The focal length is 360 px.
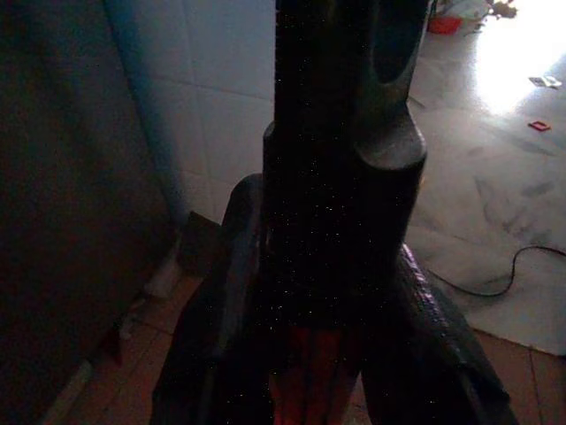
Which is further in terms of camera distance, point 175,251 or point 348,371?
point 175,251

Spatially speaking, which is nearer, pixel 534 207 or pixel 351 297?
pixel 351 297

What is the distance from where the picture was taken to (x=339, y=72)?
2.40 inches

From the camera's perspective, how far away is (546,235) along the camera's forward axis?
1.081 metres

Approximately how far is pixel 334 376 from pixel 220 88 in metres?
0.688

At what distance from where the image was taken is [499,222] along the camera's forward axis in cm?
111.9

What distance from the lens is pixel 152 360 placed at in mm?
791

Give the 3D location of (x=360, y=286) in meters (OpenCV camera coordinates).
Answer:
(0.013, 0.013, 0.063)

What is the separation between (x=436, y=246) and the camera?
103.9cm

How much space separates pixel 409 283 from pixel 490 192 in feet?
4.427

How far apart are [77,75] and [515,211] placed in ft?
4.085

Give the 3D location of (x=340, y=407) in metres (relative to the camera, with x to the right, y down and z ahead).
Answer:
(0.013, 0.049, 0.089)

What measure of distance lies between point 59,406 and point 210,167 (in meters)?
0.571

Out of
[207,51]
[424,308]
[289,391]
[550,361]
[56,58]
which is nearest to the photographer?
[424,308]

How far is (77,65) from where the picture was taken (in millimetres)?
561

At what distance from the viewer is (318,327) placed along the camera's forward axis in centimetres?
6.8

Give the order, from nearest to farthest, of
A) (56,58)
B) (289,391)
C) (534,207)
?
(289,391) < (56,58) < (534,207)

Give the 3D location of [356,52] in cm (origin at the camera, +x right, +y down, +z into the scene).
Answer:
(1.2, -2.7, 6.1)

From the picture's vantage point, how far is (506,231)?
3.588 ft

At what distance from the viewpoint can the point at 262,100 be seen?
2.213 feet

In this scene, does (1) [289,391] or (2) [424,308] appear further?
(1) [289,391]

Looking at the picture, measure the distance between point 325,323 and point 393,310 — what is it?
12mm

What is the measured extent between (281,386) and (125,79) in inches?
27.40
